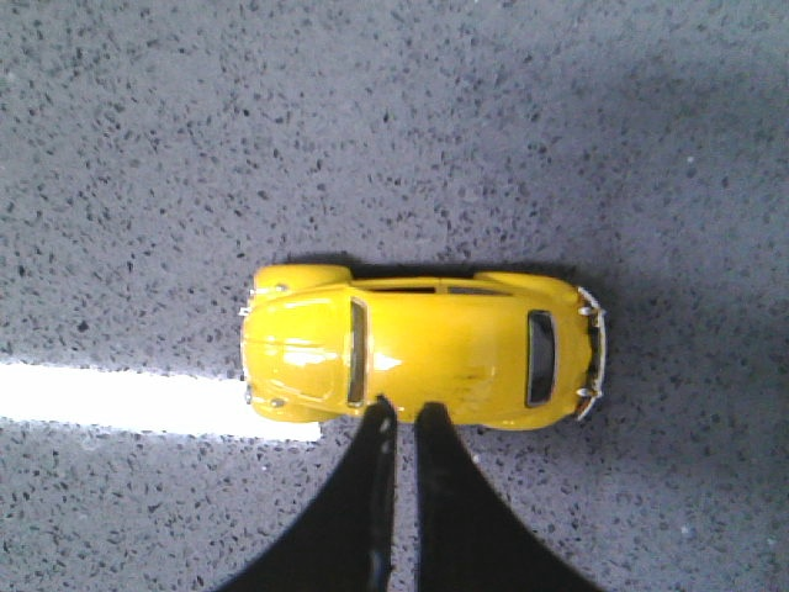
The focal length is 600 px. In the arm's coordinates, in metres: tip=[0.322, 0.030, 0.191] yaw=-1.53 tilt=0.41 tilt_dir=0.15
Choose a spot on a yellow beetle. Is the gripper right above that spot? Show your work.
Yellow beetle: at (419, 357)
Spot straight below the gripper: (412, 391)
Gap right in the picture ~ 0.003 m
Gap up in the picture ~ 0.014 m
Picture right, in the arm's axes = (cos(yaw), sin(yaw)) = (cos(-1.53), sin(-1.53)) = (0.041, -0.999)
Picture up, in the arm's axes = (-sin(yaw), cos(yaw)) = (0.999, 0.041)
Move = gap right * picture right + gap up * picture up = 0.003 * (0.041, -0.999) + 0.014 * (0.999, 0.041) = (0.014, -0.002) m
Target = tip + move = (0.322, 0.030) + (0.014, -0.002) = (0.336, 0.028) m
Length of the move = sqrt(0.014**2 + (-0.002)**2) = 0.014 m
Lined up (within 0.02 m)? 0.014 < 0.02, so yes
